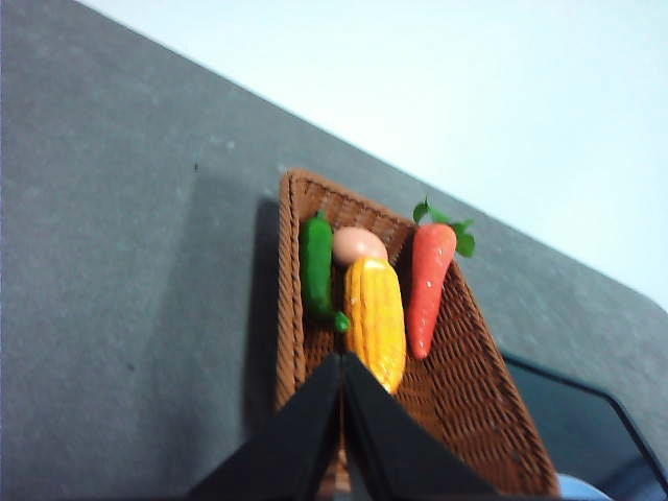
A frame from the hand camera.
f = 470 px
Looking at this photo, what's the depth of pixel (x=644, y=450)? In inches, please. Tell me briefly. Looks like 20.8 inches.
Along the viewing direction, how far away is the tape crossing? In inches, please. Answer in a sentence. I don't see the tape crossing anywhere in the frame.
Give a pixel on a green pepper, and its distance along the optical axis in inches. (x=315, y=269), 14.9 inches
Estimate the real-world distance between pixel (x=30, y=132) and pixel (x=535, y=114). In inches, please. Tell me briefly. Somewhere around 28.7 inches.
